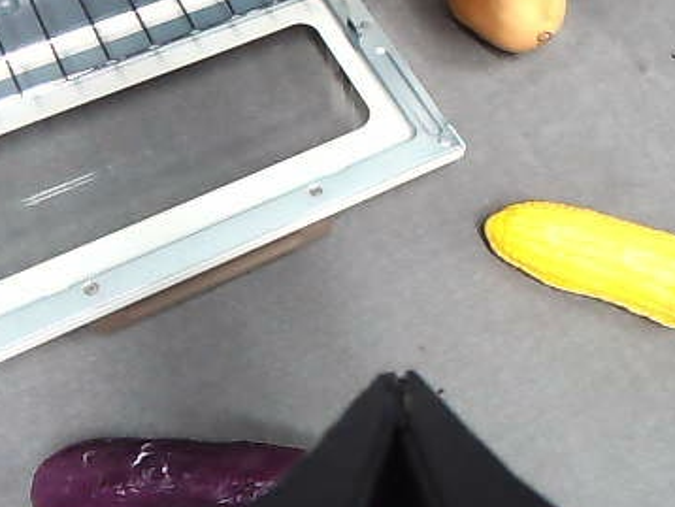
Prompt: Are my finger tips less than 32 inches off from the cream-white Toshiba oven? (Y/N)
Response: Y

Prompt: How much more forward travel do the fingers need to be level with the purple eggplant? Tell me briefly.
Response: Roughly 8.5 inches ahead of the tips.

Prompt: For the fingers to point straight at the purple eggplant, how much horizontal and vertical travel is needed? Tell me briefly.
Response: Needs 4.8 inches left and 6.7 inches down to point at the purple eggplant.

